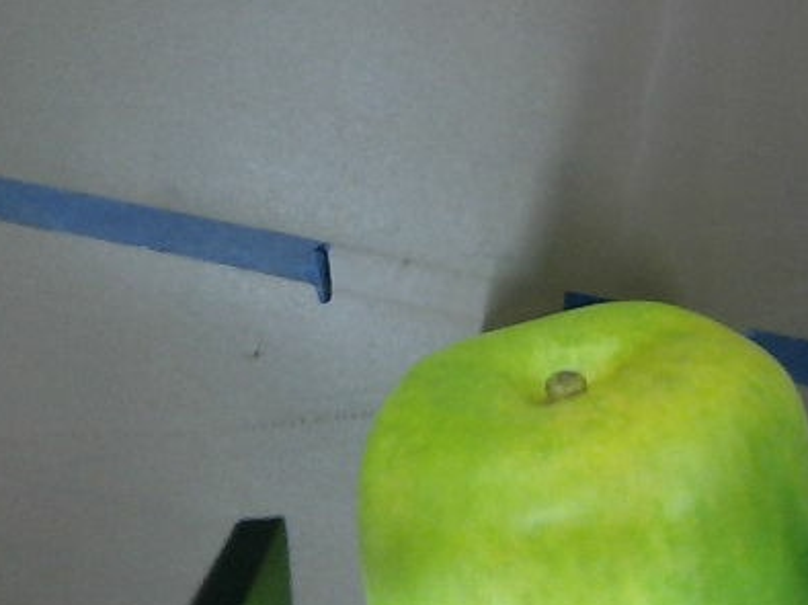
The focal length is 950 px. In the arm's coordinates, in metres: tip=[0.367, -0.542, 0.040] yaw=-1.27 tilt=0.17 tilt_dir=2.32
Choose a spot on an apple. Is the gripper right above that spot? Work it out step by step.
Apple: at (597, 497)
Going straight down, the gripper lands at: (572, 534)
Offset right in the image ≈ 0.006 m
Offset up in the image ≈ 0.019 m
Image right, in the arm's axes = (cos(yaw), sin(yaw)) = (cos(-1.27), sin(-1.27)) = (0.296, -0.955)
Image up, in the arm's axes = (-sin(yaw), cos(yaw)) = (0.955, 0.296)
Move = offset right × image right + offset up × image up = 0.006 × (0.296, -0.955) + 0.019 × (0.955, 0.296) = (0.020, 0.000) m
Goal = tip + move = (0.367, -0.542) + (0.020, 0.000) = (0.387, -0.542) m
Distance to move = √(0.020² + 0.000²) = 0.02000 m
Lined up (within 0.02 m)? 0.02000 ≥ 0.02, so no
